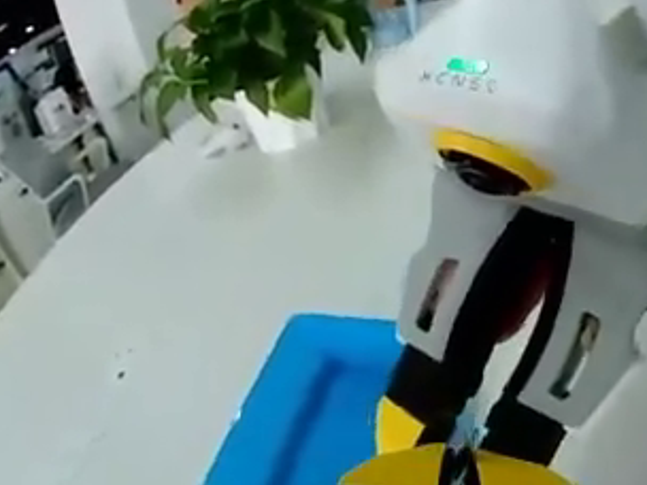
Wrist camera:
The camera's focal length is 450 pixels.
Operator: Which lies at a shorter distance from the camera: pixel <356, 373> or the leafy potted plant near <269, 28>?
A. the leafy potted plant near <269, 28> B. pixel <356, 373>
Robot: B
Operator: What depth does the camera see pixel <611, 347> at?
A. 49 mm B. 500 mm C. 106 mm D. 231 mm
Robot: C
Operator: what is distance of pixel <309, 371> to the camera
A. 1329 mm B. 344 mm C. 175 mm D. 676 mm
Robot: B
Operator: Where along the depth axis is pixel <316, 271>, counting from the camera?
A. 470 mm B. 829 mm
Robot: A
Operator: Need depth of pixel <611, 67> from the camera.
A. 110 mm B. 69 mm
Robot: B
Operator: i need the depth for pixel <437, 360>
A. 100 mm B. 67 mm C. 147 mm D. 218 mm
Robot: C
Operator: How far from the camera would you say pixel <264, 477> is?
A. 197 mm B. 291 mm
Robot: B
Operator: need distance pixel <264, 477> to the leafy potted plant near <269, 28>
A. 510 mm B. 306 mm C. 849 mm
Robot: A
